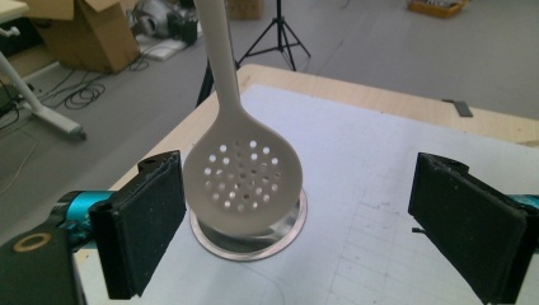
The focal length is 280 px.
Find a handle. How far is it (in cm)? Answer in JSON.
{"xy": [212, 18], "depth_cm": 18.0}
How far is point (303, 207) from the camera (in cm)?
34.2
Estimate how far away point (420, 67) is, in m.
1.811
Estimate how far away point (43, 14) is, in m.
1.567
